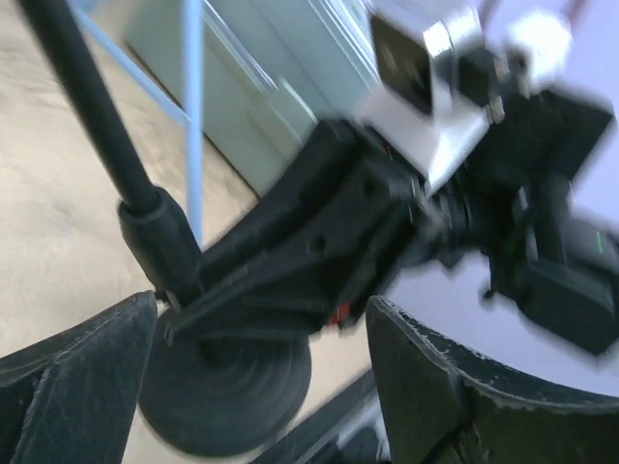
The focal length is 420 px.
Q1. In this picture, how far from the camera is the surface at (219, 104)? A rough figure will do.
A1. Close to 47 centimetres.

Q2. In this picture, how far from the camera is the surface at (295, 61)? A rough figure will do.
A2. Close to 44 centimetres.

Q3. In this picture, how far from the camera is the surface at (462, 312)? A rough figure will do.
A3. Close to 65 centimetres.

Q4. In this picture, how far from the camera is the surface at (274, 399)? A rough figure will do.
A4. Close to 23 centimetres.

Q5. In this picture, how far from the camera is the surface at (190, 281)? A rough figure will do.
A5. Close to 17 centimetres.

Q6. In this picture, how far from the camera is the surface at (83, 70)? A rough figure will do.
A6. Close to 10 centimetres.

